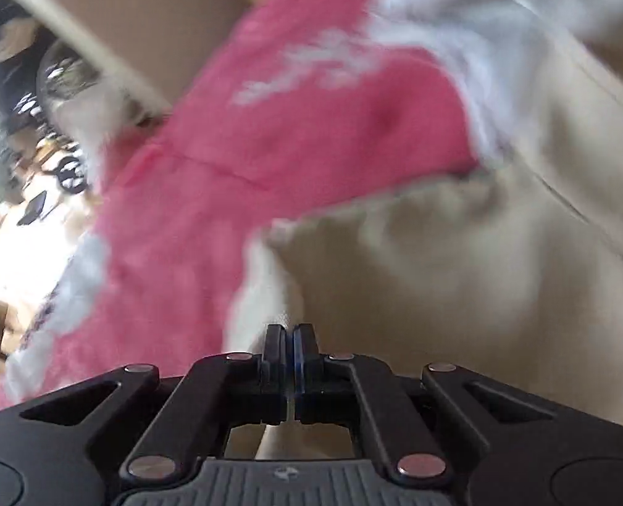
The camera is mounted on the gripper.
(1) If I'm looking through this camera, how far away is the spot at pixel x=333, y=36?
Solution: Close to 12.5 inches.
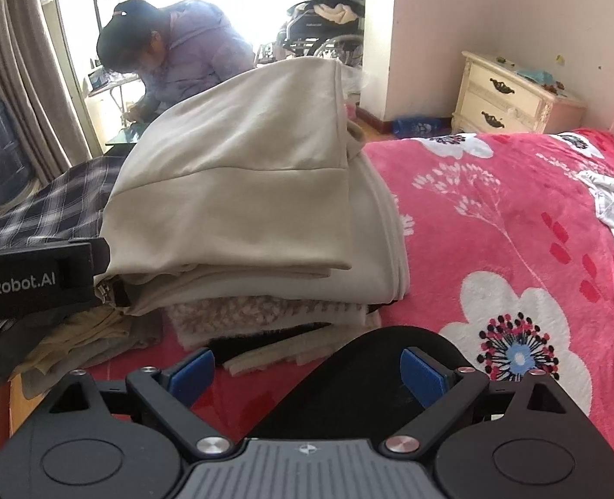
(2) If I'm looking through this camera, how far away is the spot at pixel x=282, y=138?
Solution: Close to 10.2 inches.
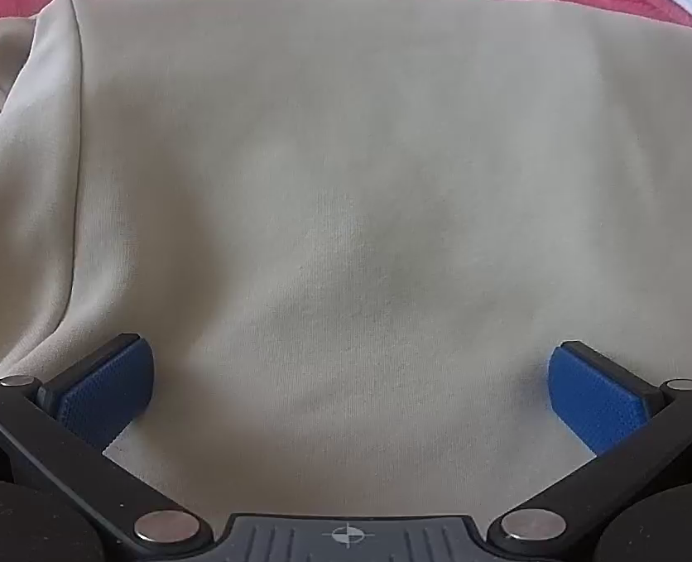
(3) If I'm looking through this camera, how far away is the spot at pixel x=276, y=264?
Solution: Close to 6.2 inches.
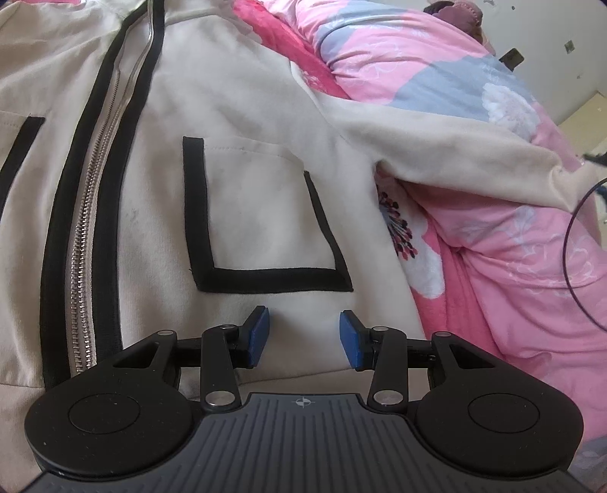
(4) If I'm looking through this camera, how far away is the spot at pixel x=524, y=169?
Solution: Close to 10.1 inches.
